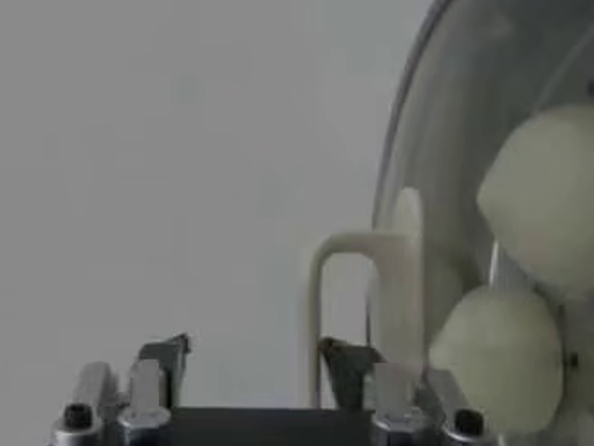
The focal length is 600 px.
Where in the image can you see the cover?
[448, 107]

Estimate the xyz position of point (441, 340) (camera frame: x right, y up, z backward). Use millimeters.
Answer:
(75, -61, -323)

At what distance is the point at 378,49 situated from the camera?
0.562 metres

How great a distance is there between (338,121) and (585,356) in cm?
31.9

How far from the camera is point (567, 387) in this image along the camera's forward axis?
0.296 m

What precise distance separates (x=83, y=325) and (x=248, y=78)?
0.271 m

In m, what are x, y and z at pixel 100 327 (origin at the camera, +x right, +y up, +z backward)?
(-0.180, -0.095, -0.527)

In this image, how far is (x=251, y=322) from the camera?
0.537 metres

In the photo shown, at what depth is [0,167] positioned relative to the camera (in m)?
0.527

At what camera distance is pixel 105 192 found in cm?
53.3

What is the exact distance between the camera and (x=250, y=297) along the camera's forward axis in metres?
0.538

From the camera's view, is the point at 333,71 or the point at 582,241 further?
the point at 333,71

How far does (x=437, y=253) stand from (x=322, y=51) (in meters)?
0.279

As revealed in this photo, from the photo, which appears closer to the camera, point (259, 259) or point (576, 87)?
point (576, 87)

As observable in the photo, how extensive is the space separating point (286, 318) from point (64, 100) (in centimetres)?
28.7

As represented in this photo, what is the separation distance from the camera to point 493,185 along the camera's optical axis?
27.7 centimetres

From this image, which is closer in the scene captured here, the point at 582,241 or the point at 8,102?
the point at 582,241

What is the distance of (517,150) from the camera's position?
26.8 centimetres
